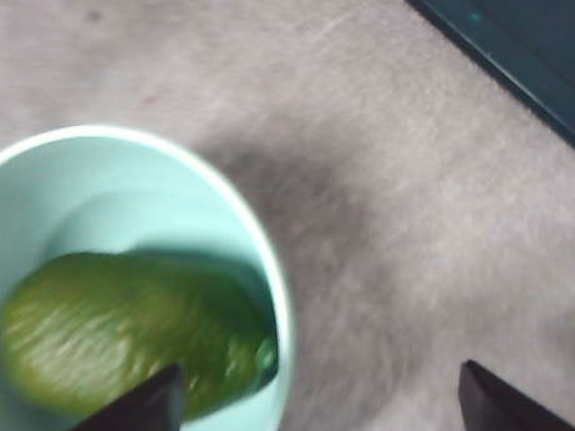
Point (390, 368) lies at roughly 18.2 cm from the camera.
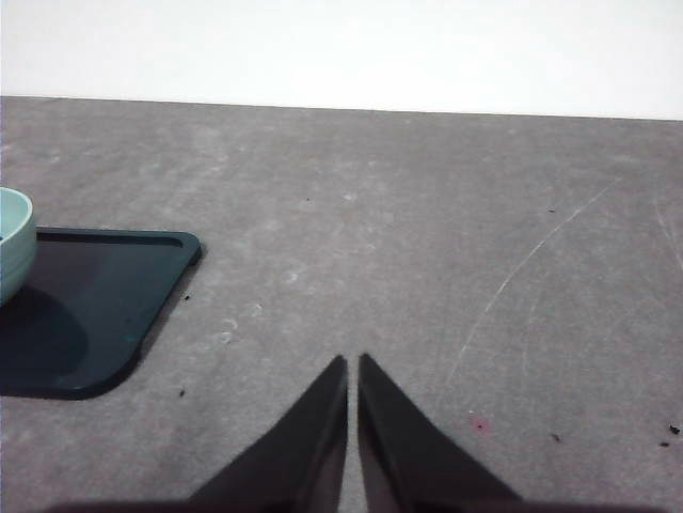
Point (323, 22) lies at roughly 61.6 cm from the camera.
